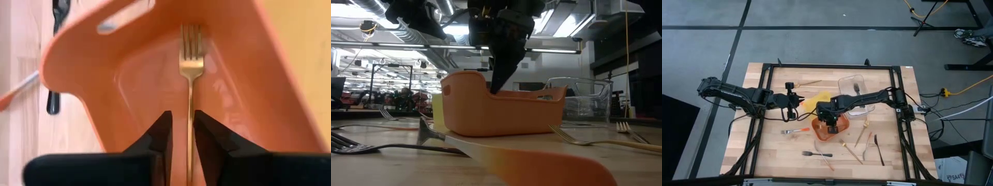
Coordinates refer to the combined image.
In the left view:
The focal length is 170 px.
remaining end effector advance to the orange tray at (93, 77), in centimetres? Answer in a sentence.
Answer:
Moving straight along its axis, the tool tip reaches the level of the orange tray at (93, 77) after 5.4 centimeters.
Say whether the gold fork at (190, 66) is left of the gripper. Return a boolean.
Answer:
False
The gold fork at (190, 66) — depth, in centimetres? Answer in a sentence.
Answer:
In camera coordinates, the gold fork at (190, 66) has a depth of 16.0 centimeters.
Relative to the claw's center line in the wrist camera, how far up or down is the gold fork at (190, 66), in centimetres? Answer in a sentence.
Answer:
From the hand camera's perspective, the gold fork at (190, 66) is offset from the gripper centerline by 2.4 centimeters up.
